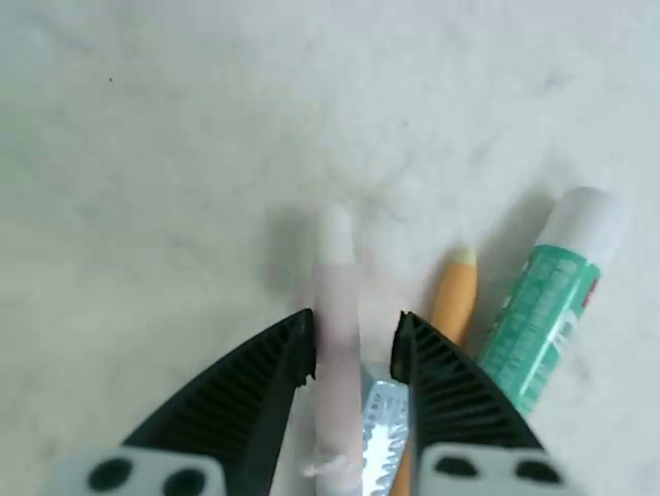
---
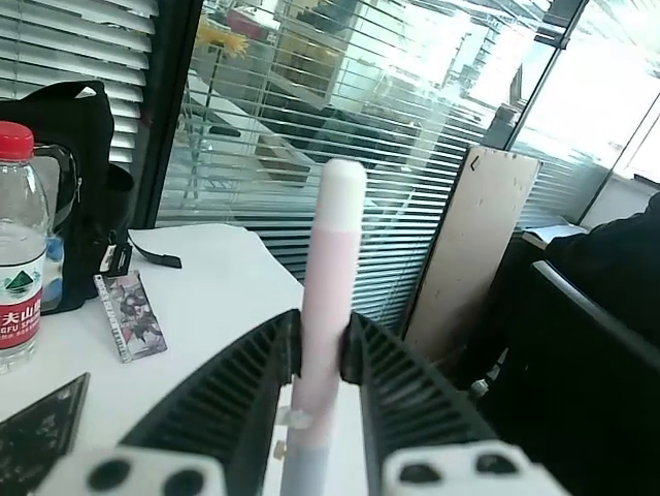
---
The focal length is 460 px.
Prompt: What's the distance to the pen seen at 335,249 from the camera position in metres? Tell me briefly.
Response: Roughly 0.11 m.

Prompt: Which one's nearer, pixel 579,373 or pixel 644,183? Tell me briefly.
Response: pixel 579,373

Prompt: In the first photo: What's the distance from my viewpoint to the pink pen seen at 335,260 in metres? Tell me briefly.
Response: About 0.13 m from the camera.

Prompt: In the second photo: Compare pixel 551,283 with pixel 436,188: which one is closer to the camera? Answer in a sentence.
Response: Pixel 551,283 is closer.

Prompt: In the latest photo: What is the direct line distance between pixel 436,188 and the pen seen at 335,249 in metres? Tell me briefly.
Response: Just about 1.16 m.

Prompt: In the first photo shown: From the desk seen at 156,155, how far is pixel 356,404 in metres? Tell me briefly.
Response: Roughly 0.10 m in a straight line.

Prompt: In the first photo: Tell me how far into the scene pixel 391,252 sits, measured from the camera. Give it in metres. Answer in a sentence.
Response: It's about 0.16 m away.

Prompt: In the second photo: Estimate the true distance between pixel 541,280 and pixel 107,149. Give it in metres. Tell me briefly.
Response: 0.60 m

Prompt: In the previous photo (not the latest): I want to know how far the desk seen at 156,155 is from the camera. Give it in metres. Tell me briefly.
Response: 0.14 m, roughly.

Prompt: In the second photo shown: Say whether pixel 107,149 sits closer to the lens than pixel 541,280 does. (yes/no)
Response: yes

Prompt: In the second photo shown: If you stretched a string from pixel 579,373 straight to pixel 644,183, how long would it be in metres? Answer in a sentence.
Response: The distance is about 1.35 m.

